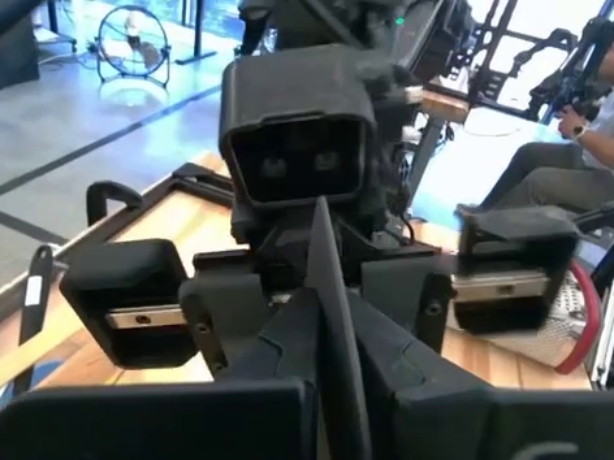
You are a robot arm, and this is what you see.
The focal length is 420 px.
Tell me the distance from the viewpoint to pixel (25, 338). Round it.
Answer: ~37 cm
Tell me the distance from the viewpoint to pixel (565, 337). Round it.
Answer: ~55 cm
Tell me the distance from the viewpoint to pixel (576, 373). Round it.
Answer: ~60 cm
